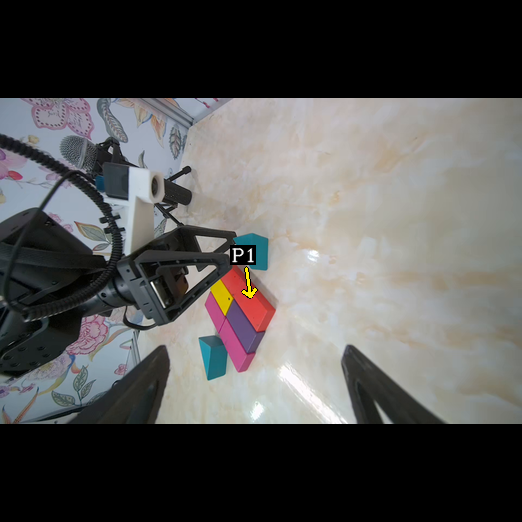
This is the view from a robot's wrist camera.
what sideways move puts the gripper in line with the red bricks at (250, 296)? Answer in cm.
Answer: 0.7 centimetres left to line up with the red bricks at (250, 296).
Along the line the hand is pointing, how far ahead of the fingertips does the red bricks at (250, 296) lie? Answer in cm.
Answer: 11.9 centimetres or so.
